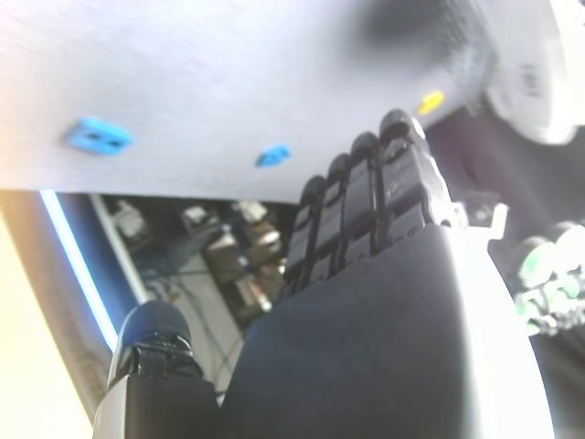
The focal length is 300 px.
Q1. How far is point (47, 45) from where the picture was taken?
A1. 6.3 inches

Q2. distance from camera to point (312, 101)?
A2. 14.4 inches

Q3. Measure the straight-line distance from point (47, 45) to point (66, 223).
A3. 16.2 inches

Q4. How much is the distance from point (238, 60) to point (312, 101)?
A4. 5.3 inches

Q5. So how far away from us is point (238, 60) in this picture?
A5. 9.7 inches

Q6. Compared with point (118, 103), is point (13, 400) farther from the camera? Write 1 for yes and 0 for no.
A6. 1

Q7. Do you think point (89, 148) or point (66, 223) is closer to the camera?
A7. point (89, 148)

Q8. How much is the distance from point (118, 103) to point (13, 400)?
A8. 15.1 inches

